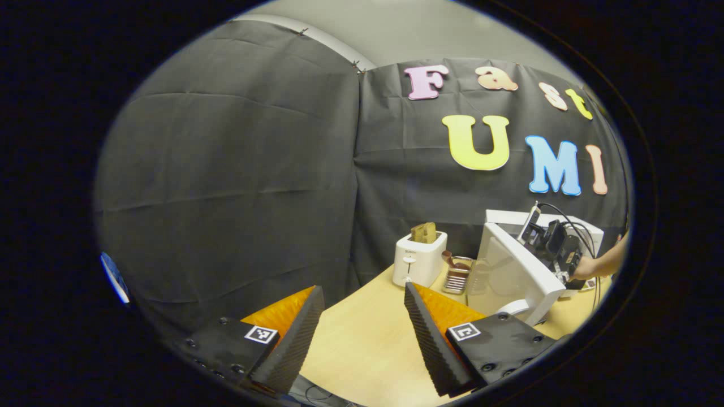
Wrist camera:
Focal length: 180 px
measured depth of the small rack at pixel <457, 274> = 18.5 inches
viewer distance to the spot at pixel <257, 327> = 2.5 inches
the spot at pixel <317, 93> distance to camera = 29.2 inches
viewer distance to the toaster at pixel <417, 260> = 19.7 inches
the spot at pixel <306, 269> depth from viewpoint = 30.1 inches
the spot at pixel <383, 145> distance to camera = 37.1 inches
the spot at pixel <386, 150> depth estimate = 36.9 inches
